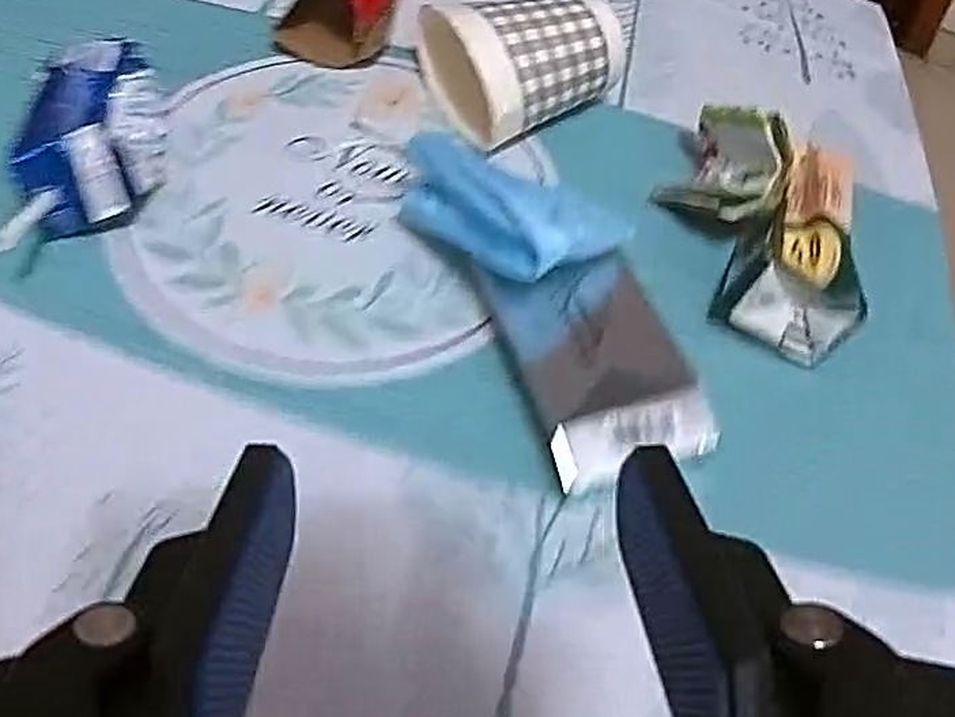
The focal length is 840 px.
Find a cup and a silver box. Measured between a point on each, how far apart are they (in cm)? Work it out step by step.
Cup: at (521, 67), depth ≈ 37.1 cm
Silver box: at (596, 359), depth ≈ 29.1 cm
Gap in the image plane ≈ 12.3 cm
Depth gap = 37.1 − 29.1 = 8.0 cm
Total distance = √(gap in the image plane² + depth gap²) = √(12.3² + 8.0²) = 14.7 cm
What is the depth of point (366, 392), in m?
0.297
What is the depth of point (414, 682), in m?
0.229
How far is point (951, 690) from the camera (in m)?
0.062
